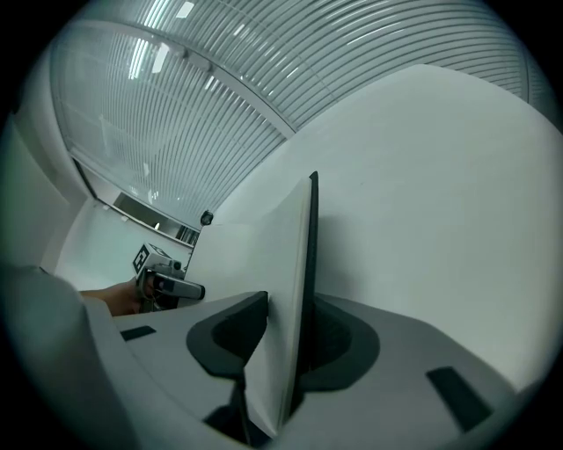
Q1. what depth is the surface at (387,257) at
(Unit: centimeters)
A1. The z-distance from the camera to the surface at (387,257) is 9.2 centimeters.

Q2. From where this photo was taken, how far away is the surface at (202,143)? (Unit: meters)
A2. Seen from the camera, the surface at (202,143) lies at a depth of 0.471 meters.

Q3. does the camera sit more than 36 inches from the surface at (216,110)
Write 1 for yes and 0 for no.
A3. 0

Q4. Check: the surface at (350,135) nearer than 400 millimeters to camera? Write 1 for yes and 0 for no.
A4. 1

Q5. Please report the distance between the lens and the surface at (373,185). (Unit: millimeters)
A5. The surface at (373,185) is at a depth of 127 millimeters.

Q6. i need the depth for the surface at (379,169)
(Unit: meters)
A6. The surface at (379,169) sits 0.127 meters from the camera.

